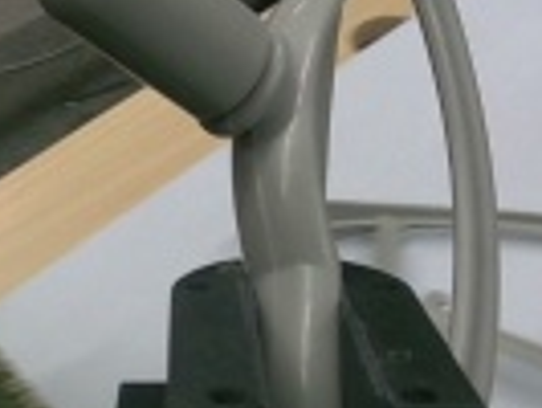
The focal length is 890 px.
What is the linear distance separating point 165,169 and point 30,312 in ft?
0.42

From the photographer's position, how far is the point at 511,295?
0.42 m

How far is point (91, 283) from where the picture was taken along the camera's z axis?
45.1 cm

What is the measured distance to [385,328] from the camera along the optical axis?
0.09 m

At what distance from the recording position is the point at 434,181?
0.48 metres

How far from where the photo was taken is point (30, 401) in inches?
10.34

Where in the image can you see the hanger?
(266, 91)

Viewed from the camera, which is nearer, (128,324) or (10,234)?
(128,324)

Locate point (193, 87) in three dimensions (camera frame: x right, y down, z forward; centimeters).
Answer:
(-0.9, -1.2, 9.7)

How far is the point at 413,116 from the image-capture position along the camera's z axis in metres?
0.51

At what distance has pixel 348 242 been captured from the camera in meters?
0.45

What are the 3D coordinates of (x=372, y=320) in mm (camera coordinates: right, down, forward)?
(11, 12, 94)

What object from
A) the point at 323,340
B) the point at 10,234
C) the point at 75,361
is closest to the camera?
the point at 323,340

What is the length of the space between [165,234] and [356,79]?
0.16 metres

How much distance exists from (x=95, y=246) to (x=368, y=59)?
0.676 ft

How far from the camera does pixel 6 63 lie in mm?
1760

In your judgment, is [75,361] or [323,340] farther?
[75,361]

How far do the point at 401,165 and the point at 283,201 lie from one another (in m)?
0.39
